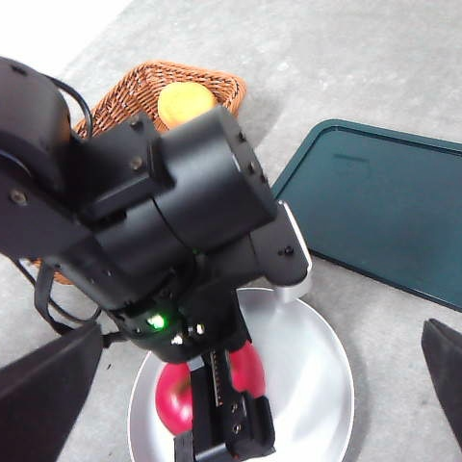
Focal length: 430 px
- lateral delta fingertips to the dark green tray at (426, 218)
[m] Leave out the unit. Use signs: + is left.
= -0.147
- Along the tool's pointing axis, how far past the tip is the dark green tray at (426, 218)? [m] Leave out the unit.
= 0.261
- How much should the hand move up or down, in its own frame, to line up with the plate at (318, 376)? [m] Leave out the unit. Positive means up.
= -0.157
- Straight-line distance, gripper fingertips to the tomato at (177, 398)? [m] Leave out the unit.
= 0.209
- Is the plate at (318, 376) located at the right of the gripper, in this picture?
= Yes.
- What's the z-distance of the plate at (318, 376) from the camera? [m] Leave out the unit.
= 0.338
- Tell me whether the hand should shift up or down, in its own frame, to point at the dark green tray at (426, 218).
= down
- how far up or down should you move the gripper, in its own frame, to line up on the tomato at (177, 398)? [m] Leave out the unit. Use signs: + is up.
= -0.148
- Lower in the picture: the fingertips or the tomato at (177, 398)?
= The tomato at (177, 398).
